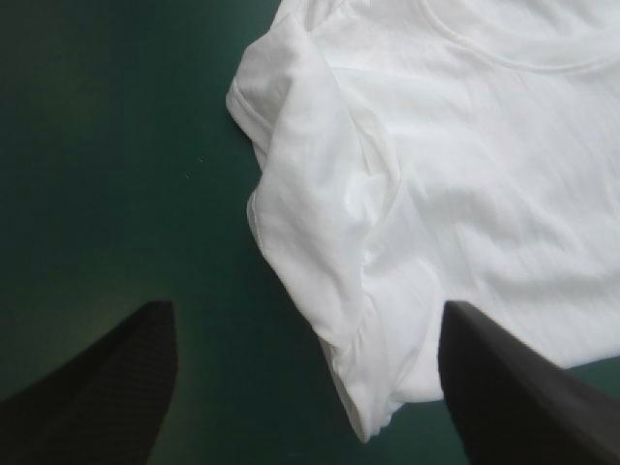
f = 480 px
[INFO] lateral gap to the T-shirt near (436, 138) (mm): right 84
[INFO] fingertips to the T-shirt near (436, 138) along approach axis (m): 0.20
